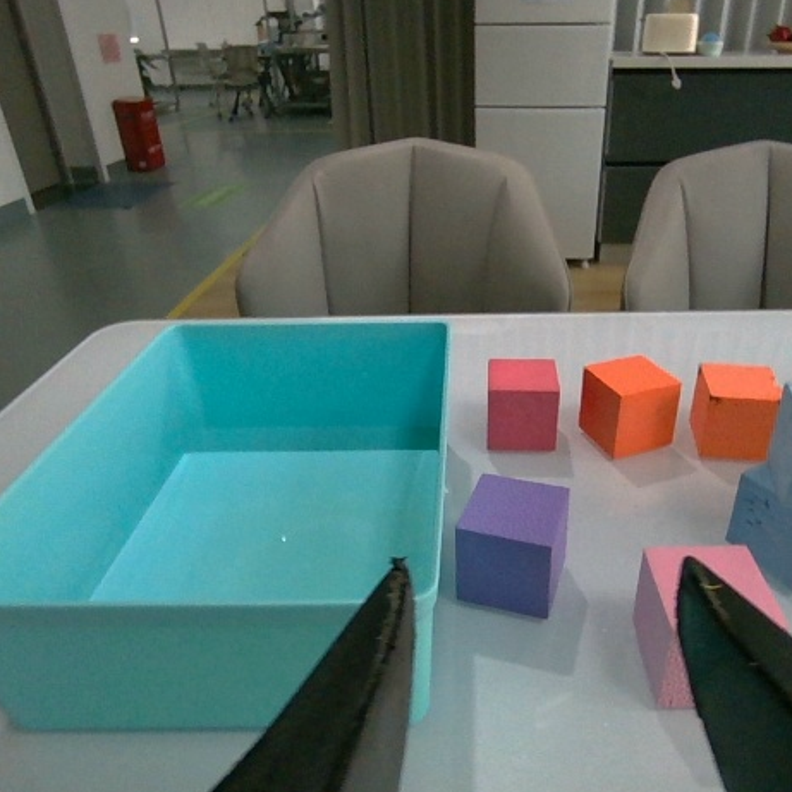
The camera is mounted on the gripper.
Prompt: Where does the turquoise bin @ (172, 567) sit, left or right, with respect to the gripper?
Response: Left.

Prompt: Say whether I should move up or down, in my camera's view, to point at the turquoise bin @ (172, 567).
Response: Down.

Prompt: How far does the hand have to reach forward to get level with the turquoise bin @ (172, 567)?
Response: 10.9 inches.

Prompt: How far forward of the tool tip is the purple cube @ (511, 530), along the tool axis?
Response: 9.3 inches.

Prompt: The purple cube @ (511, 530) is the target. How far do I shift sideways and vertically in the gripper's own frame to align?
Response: 0.8 inches to the right, then 7.4 inches down.

